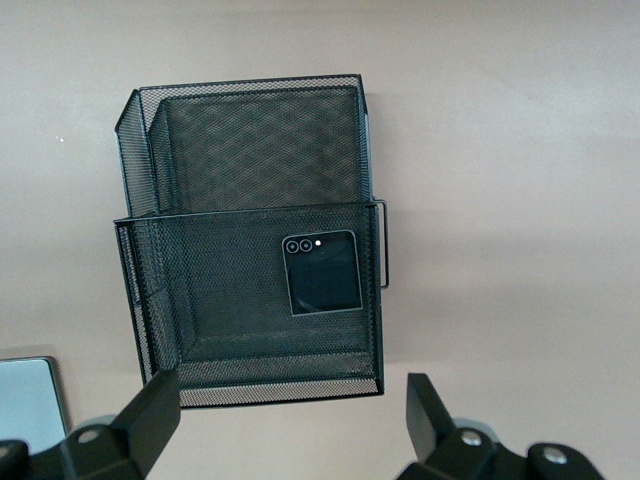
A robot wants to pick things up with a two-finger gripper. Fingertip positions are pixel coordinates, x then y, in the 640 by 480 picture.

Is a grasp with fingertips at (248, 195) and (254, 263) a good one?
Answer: Yes

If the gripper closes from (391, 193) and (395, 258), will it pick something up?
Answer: No

